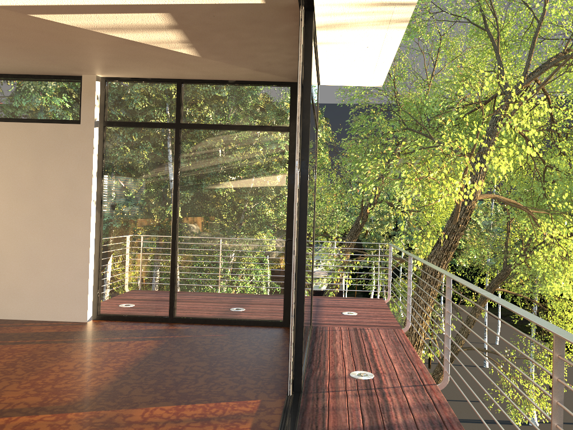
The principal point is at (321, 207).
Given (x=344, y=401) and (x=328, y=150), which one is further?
(x=328, y=150)

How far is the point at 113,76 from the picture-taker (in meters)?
5.01

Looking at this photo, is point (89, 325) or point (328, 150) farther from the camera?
point (328, 150)

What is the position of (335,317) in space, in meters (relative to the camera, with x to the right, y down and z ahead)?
(0.16, 1.22, 5.52)

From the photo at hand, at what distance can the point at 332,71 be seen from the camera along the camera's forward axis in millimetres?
4802

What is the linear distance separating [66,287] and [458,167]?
4.53 metres

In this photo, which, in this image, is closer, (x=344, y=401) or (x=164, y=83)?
(x=344, y=401)

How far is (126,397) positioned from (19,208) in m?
2.90

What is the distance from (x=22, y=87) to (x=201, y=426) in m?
4.17

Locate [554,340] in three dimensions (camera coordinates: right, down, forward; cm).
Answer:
(84, 48, 179)

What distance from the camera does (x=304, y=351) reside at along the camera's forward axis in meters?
3.63

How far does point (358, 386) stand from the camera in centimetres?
334

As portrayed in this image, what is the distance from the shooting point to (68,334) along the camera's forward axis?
4.45 meters

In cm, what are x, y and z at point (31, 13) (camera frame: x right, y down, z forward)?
(-165, -111, 282)

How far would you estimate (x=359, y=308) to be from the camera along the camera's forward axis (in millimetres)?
6088

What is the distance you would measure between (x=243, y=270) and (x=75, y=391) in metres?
2.13

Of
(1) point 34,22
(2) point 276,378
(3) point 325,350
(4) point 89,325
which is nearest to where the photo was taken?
(1) point 34,22

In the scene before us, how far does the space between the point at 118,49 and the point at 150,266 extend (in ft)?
7.33

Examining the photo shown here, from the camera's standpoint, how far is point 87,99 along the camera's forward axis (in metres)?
4.96

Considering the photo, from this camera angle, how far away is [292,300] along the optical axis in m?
3.12

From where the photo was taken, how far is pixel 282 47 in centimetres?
391

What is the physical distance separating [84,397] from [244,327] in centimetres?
205

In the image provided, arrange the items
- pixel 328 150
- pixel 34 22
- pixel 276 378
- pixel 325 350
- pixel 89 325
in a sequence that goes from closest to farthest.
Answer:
pixel 34 22 < pixel 276 378 < pixel 325 350 < pixel 89 325 < pixel 328 150
